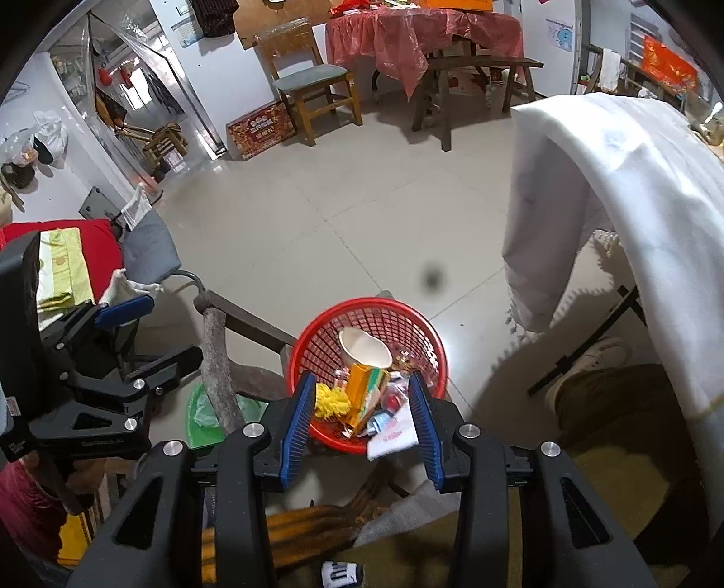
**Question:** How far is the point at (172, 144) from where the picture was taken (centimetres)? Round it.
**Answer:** 206 cm.

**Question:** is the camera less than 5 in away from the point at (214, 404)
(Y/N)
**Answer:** N

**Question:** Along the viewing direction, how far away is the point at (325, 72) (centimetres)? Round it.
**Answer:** 112 cm.

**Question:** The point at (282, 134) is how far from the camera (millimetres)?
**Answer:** About 1555 mm from the camera.

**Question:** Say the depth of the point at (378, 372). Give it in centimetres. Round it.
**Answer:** Approximately 37 cm.

